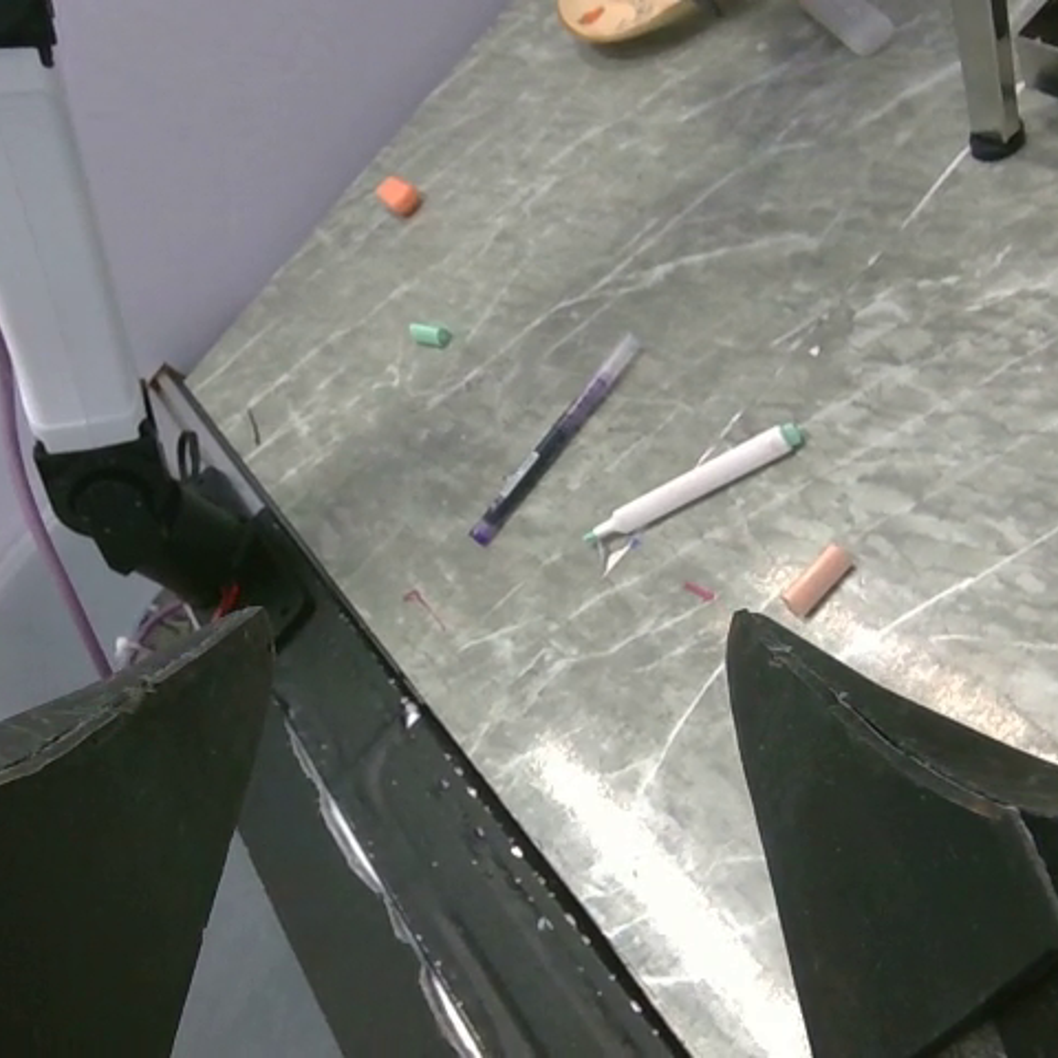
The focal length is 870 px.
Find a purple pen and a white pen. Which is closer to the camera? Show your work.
Purple pen: at (521, 483), depth ≈ 47.1 cm
White pen: at (776, 441), depth ≈ 39.0 cm
Compare the depths: 39.0 < 47.1
Answer: white pen
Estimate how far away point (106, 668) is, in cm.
61.2
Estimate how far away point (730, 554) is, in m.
0.39
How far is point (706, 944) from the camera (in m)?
0.32
